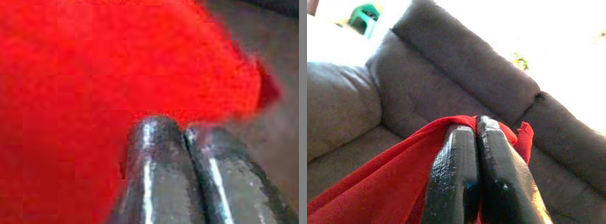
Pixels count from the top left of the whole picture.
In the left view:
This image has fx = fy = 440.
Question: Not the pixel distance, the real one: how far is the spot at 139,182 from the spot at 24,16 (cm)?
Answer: 11

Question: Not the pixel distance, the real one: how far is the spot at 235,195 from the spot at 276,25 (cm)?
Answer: 55

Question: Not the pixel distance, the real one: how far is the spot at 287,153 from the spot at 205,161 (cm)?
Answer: 37

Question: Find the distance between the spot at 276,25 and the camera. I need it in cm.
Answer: 58

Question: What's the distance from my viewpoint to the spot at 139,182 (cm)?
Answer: 6

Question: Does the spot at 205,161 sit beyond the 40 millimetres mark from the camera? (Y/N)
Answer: Y

